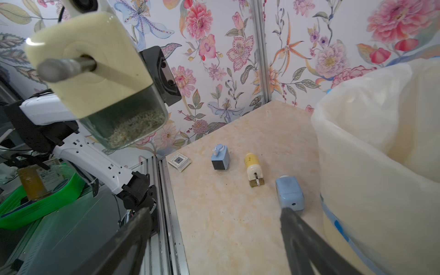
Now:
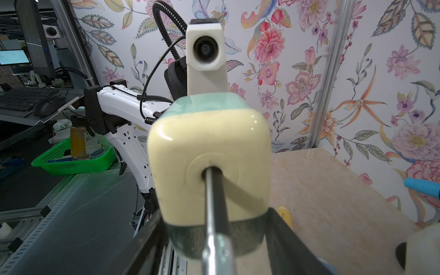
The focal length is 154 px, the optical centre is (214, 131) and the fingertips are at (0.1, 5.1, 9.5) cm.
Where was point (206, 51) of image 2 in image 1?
[85, 2]
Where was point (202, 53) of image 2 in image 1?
[81, 4]
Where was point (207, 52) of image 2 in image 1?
[87, 3]
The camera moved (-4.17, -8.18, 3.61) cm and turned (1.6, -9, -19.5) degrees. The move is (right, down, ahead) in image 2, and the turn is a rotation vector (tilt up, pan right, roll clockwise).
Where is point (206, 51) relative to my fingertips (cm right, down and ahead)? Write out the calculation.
Same point in image 1: (85, 2)
Lens distortion: small
With the camera's turn undone = (85, 2) rotated by (-1.6, 9, 19.5) degrees = (166, -8)
Shift in y = -8 - 51 = -59 px
Pixels from centre = -8 - 131 = -139 px
Depth = (focal length * move down - pixels from centre * move ahead) / shift = (154 * (-8.18) - (-139) * 3.61) / (-59) = (-1259.72 - (-501.79)) / (-59) = -757.93 / (-59) = 12.8 cm
Right of the camera ≈ -0.7 cm
Down from the camera ≈ -6.2 cm
From the fingertips = (right, down, depth) - fingertips = (-0.7, -6.2, 12.8) - (0.1, 5.1, 9.5) = (-0.8, -11.3, 3.3) cm
Between the fingers? no
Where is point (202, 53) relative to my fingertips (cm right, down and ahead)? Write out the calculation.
Same point in image 1: (81, 4)
Lens distortion: small
With the camera's turn undone = (81, 4) rotated by (-1.6, 9, 19.5) degrees = (162, -7)
Shift in y = -7 - 53 = -60 px
Pixels from centre = -7 - 131 = -138 px
Depth = (focal length * move down - pixels from centre * move ahead) / shift = (154 * (-8.18) - (-138) * 3.61) / (-60) = (-1259.72 - (-498.18)) / (-60) = -761.54 / (-60) = 12.7 cm
Right of the camera ≈ -1.1 cm
Down from the camera ≈ -6.0 cm
From the fingertips = (right, down, depth) - fingertips = (-1.1, -6.0, 12.7) - (0.1, 5.1, 9.5) = (-1.2, -11.1, 3.2) cm
Between the fingers? no
